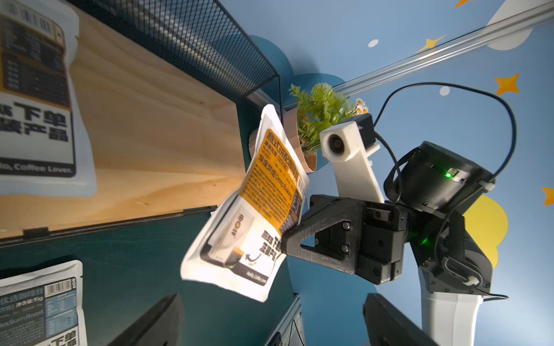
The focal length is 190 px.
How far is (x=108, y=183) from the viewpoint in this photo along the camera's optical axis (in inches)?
5.60

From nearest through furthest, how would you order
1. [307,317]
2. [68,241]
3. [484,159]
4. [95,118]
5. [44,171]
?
[44,171], [95,118], [68,241], [484,159], [307,317]

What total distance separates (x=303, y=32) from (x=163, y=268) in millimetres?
549

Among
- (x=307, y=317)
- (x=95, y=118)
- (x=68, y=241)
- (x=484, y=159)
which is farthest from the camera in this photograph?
(x=307, y=317)

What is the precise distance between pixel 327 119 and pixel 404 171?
29.5 centimetres

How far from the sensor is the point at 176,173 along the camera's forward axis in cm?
19.1

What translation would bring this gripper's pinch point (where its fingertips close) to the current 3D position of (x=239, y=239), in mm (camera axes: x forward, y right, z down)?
(29, -22, -18)

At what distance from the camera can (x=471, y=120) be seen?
1.803 ft

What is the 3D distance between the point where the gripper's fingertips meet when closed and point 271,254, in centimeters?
5.7

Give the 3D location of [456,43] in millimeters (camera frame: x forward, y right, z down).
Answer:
(537, 504, -368)

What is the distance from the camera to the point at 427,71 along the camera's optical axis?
58.6 centimetres

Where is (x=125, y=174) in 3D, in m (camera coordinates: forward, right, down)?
(0.152, -0.116, -0.008)

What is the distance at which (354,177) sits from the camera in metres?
0.193

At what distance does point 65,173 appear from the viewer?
0.391 feet

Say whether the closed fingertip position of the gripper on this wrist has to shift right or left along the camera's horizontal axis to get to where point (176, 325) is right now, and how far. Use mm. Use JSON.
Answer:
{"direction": "left", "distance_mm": 39}

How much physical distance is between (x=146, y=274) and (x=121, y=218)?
0.706 ft

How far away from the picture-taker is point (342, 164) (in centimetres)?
19.2

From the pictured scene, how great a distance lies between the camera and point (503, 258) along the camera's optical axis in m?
0.525

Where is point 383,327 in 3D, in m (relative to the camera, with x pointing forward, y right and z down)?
(0.080, 0.046, 0.055)

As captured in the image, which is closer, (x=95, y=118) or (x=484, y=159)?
(x=95, y=118)

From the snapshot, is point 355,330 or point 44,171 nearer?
point 44,171

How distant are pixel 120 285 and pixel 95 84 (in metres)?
0.262

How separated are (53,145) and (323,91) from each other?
1.606 ft

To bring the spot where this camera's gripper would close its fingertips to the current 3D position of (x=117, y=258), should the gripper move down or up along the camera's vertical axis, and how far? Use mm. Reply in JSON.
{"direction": "down", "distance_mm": 48}

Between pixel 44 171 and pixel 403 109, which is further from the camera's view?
pixel 403 109

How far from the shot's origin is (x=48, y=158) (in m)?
0.113
